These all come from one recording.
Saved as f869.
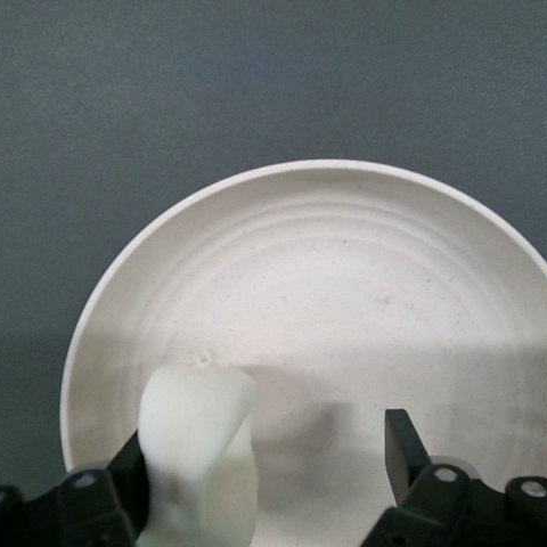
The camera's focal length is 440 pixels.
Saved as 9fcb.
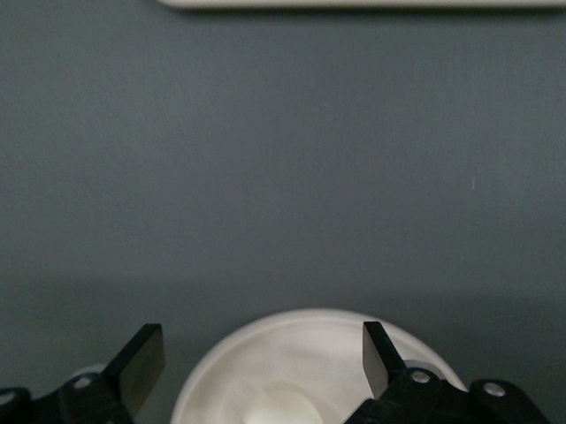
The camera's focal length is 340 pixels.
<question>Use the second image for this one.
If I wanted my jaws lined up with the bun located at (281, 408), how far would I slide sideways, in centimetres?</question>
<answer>0.7 to the right</answer>
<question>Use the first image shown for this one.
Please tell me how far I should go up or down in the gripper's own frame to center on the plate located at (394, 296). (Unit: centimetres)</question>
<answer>5.3 up</answer>
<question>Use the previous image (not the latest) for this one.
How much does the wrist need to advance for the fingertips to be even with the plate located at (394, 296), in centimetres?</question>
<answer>2.0</answer>
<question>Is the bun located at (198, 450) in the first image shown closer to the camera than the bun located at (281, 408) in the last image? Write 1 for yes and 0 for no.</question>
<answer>1</answer>
